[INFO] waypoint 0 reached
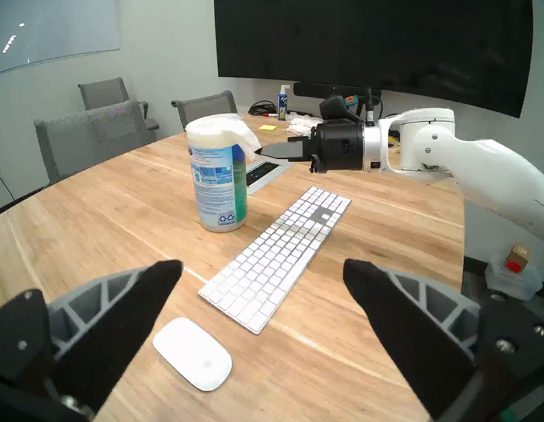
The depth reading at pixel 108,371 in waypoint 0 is 6.3 centimeters.
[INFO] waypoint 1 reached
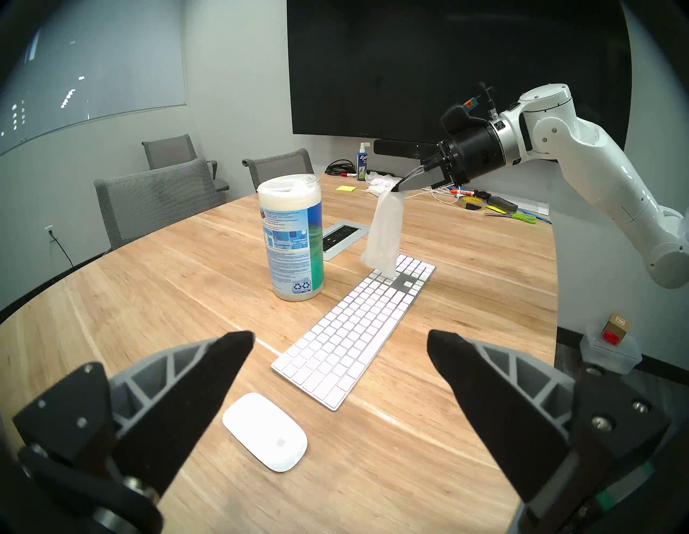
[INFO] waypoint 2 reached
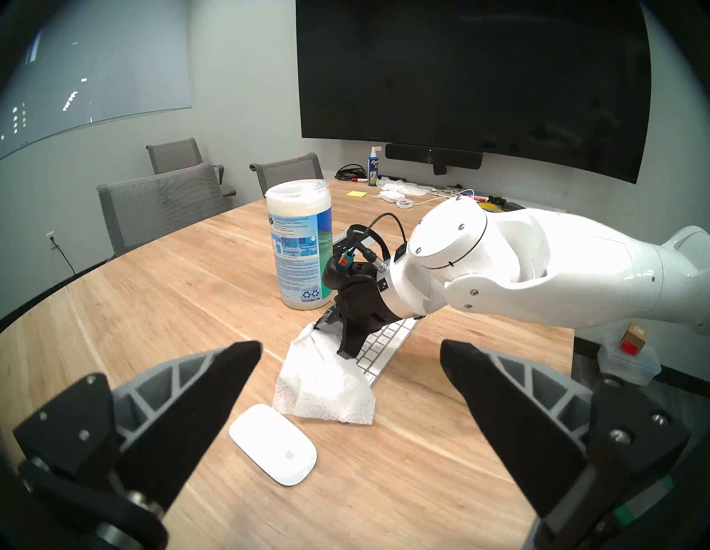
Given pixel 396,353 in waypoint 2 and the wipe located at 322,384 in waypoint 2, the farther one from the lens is pixel 396,353 in waypoint 2.
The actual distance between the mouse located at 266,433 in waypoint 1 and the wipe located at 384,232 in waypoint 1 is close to 35.0 centimeters.
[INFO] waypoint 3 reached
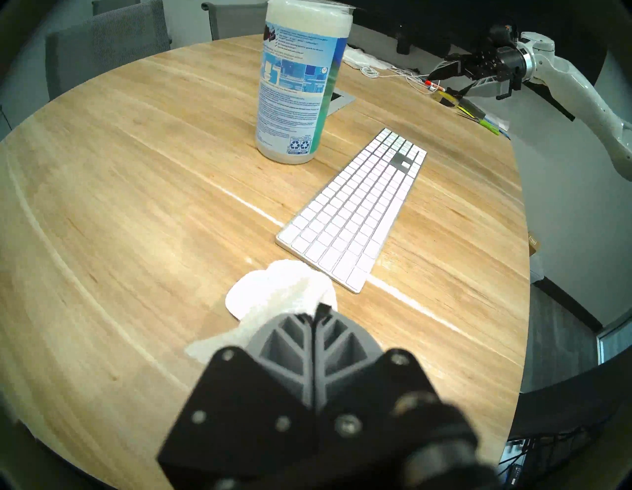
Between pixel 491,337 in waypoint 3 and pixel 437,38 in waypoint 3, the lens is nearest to pixel 491,337 in waypoint 3.
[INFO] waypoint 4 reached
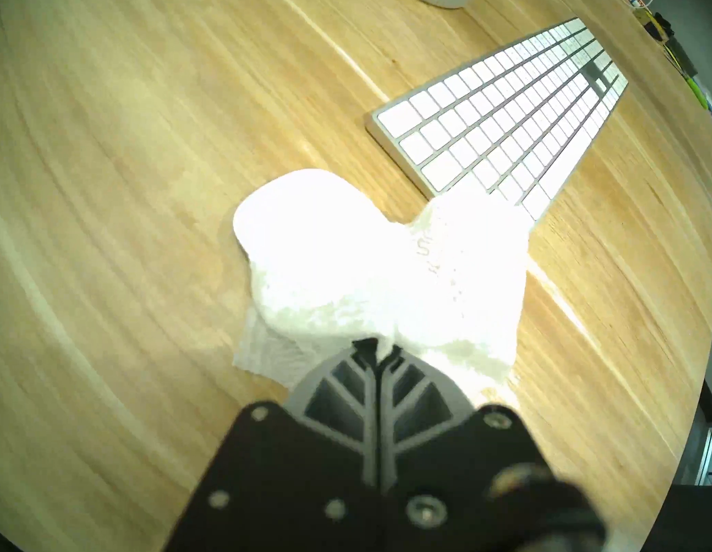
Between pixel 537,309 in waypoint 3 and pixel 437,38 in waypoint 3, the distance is 168.1 centimeters.
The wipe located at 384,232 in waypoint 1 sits 46.2 centimeters from the camera.
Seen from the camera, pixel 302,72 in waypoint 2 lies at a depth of 135.8 centimeters.
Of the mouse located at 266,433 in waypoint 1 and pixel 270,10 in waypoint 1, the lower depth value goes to the mouse located at 266,433 in waypoint 1.
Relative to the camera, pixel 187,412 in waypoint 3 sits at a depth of 5.5 centimeters.
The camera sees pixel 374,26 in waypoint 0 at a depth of 97.6 centimeters.
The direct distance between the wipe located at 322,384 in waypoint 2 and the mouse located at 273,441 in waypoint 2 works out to 9.3 centimeters.
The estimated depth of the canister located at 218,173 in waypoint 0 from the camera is 42.8 centimeters.
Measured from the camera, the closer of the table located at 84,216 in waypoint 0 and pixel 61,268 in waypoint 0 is pixel 61,268 in waypoint 0.
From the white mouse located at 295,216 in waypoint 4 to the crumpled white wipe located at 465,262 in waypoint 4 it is 7.6 centimeters.
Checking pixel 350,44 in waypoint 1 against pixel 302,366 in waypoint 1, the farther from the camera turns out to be pixel 350,44 in waypoint 1.
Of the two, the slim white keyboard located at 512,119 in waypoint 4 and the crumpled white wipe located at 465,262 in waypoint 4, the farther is the slim white keyboard.
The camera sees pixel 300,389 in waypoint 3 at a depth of 7.0 centimeters.
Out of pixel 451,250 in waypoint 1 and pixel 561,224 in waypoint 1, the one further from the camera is pixel 561,224 in waypoint 1.
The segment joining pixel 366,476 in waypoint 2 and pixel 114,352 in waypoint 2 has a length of 44.8 centimeters.
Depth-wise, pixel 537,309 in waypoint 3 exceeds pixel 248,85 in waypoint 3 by 79.4 centimeters.
